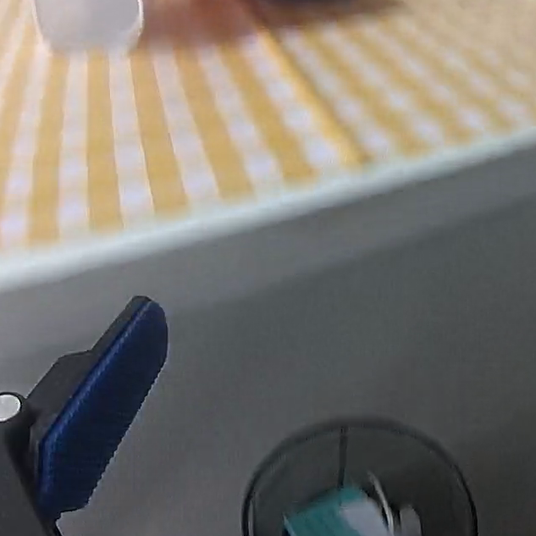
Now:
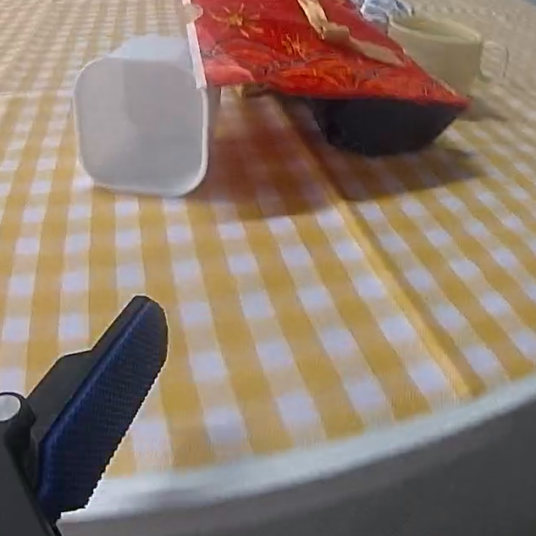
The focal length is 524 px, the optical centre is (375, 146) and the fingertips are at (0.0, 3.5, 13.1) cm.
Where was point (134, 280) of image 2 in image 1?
[78, 110]
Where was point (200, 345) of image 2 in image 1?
[125, 143]
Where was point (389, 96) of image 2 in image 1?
out of view
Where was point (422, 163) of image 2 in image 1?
[350, 4]
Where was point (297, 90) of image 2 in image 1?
out of view
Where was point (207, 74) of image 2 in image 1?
out of view
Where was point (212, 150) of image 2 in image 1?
[153, 6]
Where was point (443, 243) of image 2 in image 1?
[357, 59]
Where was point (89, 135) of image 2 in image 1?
[44, 7]
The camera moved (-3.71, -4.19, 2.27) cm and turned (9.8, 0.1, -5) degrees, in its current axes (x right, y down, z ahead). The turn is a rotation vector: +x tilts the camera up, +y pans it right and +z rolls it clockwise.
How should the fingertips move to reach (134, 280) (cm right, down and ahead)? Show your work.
Same point in image 1: (78, 110)
Lens distortion: too large to triangulate
Depth by eye ≈ 17.2 cm
Right of the camera ≈ -8.8 cm
Down from the camera ≈ 4.9 cm
Offset = (right, down, depth) − fingertips = (-8.8, 4.9, 17.2) − (0.0, 3.5, 13.1) = (-8.8, 1.4, 4.1) cm
If I closed now, would that point be between the fingertips? no
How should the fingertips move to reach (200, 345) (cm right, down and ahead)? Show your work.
Same point in image 1: (125, 143)
Lens distortion: too large to triangulate
Depth by eye ≈ 15.2 cm
Right of the camera ≈ -5.6 cm
Down from the camera ≈ 6.4 cm
Offset = (right, down, depth) − fingertips = (-5.6, 6.4, 15.2) − (0.0, 3.5, 13.1) = (-5.6, 2.9, 2.1) cm
If I closed now, would that point be between the fingertips? no
